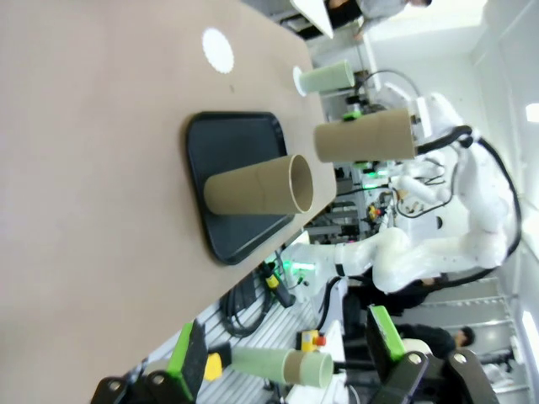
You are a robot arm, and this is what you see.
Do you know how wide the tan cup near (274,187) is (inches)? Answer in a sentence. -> Edge to edge, the tan cup near (274,187) spans 2.8 inches.
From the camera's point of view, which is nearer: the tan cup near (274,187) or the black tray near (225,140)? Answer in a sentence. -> Checking the tan cup near (274,187) against the black tray near (225,140), the one with less depth is the tan cup.
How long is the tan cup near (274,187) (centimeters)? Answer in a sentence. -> Along its longest axis, the tan cup near (274,187) measures 17.0 centimeters.
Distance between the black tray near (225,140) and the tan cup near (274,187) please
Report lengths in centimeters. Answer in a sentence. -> The distance separating the black tray near (225,140) and the tan cup near (274,187) is roughly 18.8 centimeters.
